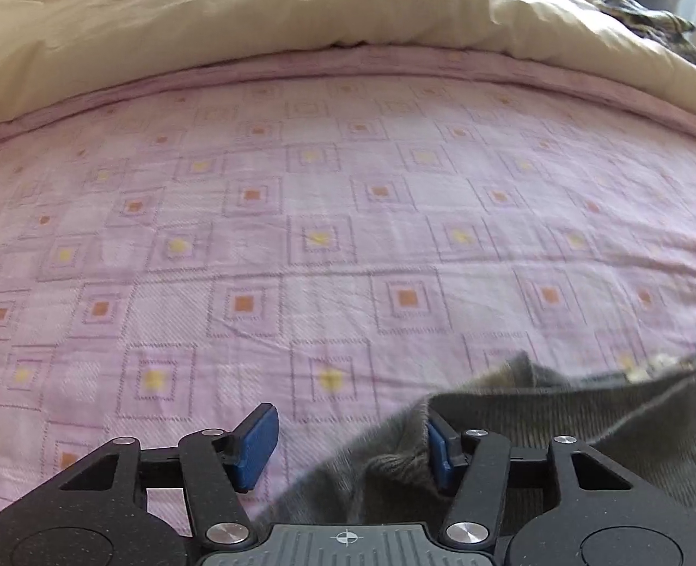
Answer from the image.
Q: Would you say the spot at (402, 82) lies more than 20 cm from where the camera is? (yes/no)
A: Yes.
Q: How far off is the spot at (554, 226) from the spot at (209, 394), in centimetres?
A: I get 23.5 cm.
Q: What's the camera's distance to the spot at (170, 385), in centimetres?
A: About 16.8 cm from the camera.
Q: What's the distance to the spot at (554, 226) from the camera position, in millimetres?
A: Maybe 250 mm.
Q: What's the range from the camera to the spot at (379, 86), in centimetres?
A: Looks like 37.4 cm.
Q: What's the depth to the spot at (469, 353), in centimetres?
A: 18.7 cm from the camera.
